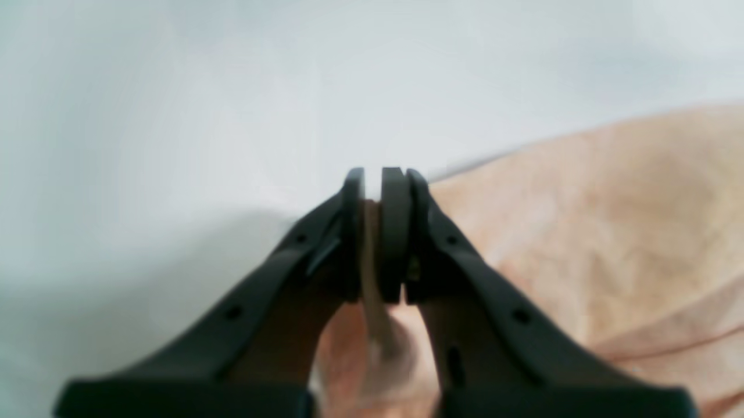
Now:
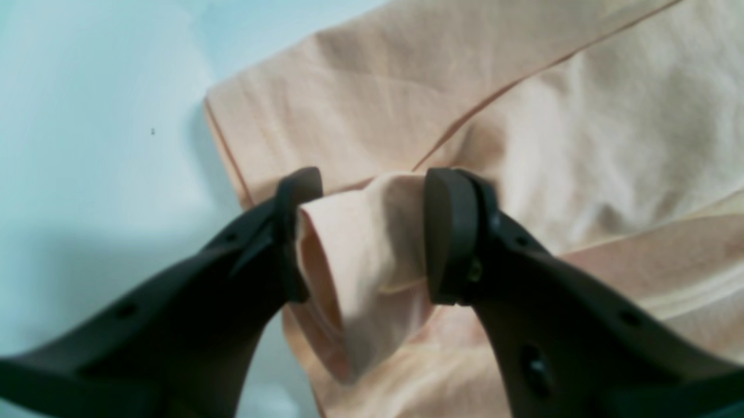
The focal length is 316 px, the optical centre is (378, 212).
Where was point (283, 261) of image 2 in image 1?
on the gripper
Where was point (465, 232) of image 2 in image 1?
moved
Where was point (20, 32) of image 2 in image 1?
[36, 233]
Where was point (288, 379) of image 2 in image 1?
out of view
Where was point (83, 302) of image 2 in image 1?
out of view
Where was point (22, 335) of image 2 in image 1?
out of view
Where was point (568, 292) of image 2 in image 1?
on the gripper
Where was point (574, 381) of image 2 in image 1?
on the gripper
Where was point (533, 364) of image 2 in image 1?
on the gripper
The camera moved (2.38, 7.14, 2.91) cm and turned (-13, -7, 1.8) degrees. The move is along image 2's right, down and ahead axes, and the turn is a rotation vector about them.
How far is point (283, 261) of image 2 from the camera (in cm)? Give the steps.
Same point in image 1: it moves with the camera, so can't triangulate
Estimated depth ≈ 9.0 cm
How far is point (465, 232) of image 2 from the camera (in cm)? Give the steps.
Same point in image 1: it moved, so can't triangulate
Estimated depth ≈ 8.3 cm
